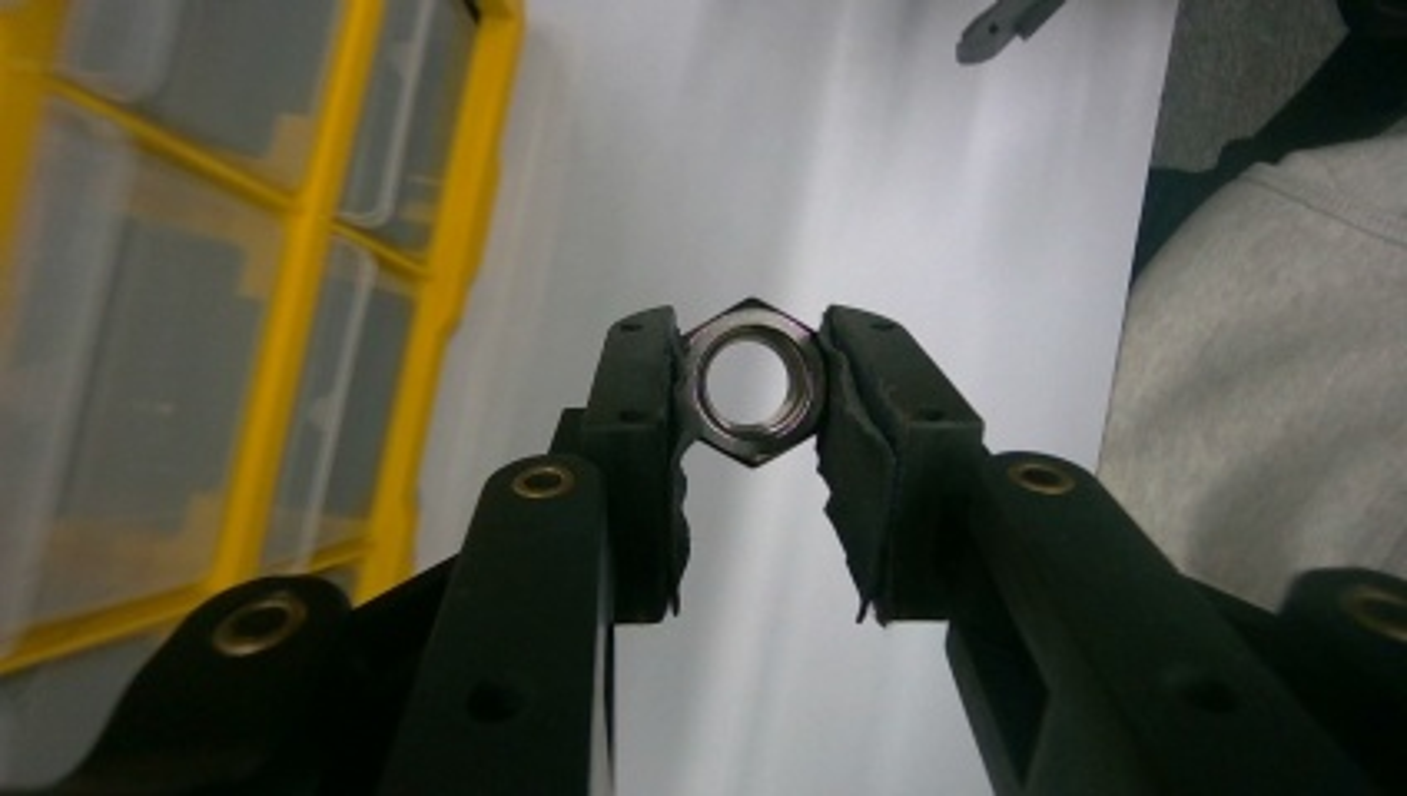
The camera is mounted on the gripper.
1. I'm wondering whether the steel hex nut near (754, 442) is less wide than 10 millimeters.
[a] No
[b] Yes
[a]
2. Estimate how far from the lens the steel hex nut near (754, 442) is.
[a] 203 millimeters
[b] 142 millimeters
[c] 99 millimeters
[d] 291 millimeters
[c]
